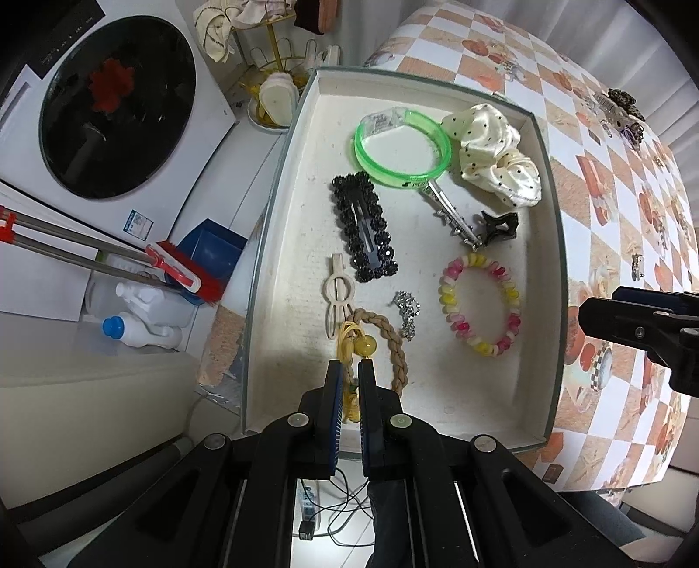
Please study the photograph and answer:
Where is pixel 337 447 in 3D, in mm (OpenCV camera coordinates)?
(-5, 46, 74)

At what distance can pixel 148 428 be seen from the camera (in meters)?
0.497

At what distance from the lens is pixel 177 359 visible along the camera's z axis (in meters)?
0.655

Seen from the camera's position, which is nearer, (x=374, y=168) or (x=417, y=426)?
(x=417, y=426)

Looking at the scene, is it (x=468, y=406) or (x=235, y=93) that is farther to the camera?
(x=235, y=93)

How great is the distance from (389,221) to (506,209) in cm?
10.3

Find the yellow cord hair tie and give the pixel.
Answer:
(348,344)

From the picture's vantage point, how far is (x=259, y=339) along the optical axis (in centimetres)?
16.4

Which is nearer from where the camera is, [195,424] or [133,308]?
[133,308]

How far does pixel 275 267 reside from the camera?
0.585 ft

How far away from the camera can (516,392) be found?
0.568 ft

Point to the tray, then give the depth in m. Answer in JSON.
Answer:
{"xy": [551, 279], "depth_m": 0.165}

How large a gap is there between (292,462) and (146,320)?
74.5cm

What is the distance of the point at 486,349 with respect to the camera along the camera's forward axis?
170 mm

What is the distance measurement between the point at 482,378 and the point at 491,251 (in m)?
0.095

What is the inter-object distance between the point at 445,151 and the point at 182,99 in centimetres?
79.4

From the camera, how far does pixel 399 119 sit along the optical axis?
189mm

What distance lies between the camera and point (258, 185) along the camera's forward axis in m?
0.807

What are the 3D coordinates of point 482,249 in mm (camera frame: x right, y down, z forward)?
(97, -37, 183)
